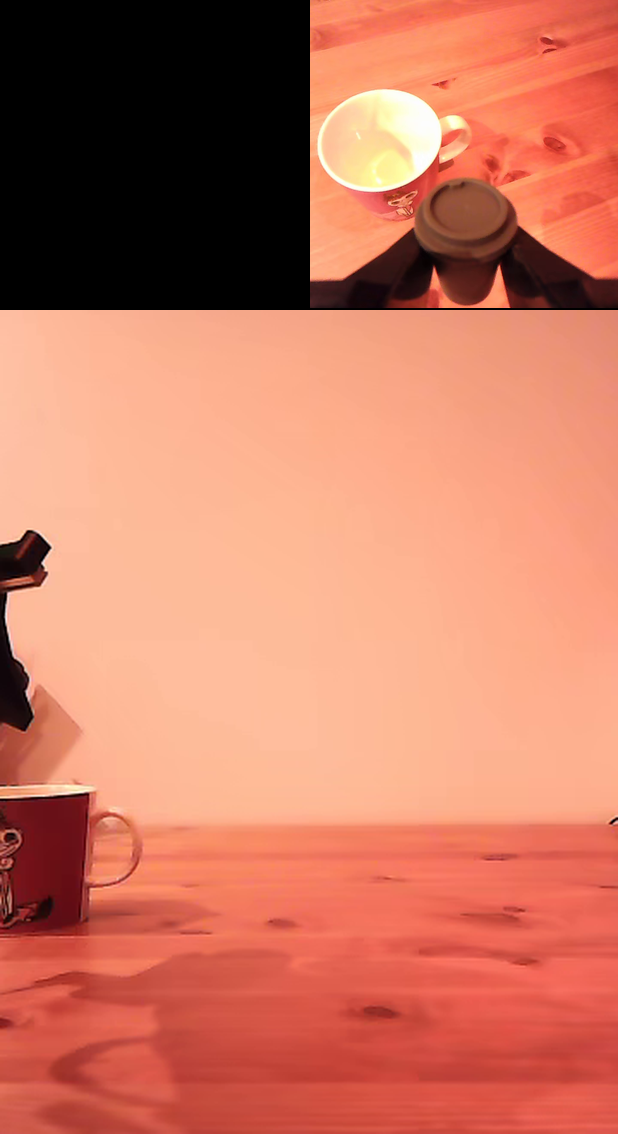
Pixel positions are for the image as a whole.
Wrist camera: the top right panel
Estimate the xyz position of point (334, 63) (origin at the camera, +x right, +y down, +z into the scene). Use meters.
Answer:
(-0.149, -0.105, 0.340)

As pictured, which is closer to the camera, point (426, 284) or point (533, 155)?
point (426, 284)

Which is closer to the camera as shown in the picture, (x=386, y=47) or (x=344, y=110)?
(x=344, y=110)

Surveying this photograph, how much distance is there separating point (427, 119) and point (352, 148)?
0.215 ft

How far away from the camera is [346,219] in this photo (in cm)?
25.2

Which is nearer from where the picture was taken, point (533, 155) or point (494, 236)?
point (494, 236)

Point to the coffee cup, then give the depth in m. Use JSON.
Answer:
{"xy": [382, 144], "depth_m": 0.263}

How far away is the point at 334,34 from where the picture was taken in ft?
1.195

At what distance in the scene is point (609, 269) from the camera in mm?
245

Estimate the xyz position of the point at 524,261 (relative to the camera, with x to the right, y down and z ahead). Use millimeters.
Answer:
(17, 31, 86)

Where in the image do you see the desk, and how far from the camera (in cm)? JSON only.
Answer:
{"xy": [569, 82], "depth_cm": 34.3}

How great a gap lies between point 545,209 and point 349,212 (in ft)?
0.564

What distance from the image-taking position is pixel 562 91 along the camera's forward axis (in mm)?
336

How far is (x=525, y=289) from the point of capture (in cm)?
8.5

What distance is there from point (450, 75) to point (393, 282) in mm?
292

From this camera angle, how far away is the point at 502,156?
291mm

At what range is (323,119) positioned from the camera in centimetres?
30.1

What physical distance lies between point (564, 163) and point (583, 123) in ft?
0.179

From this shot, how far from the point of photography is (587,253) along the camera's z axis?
25.0cm
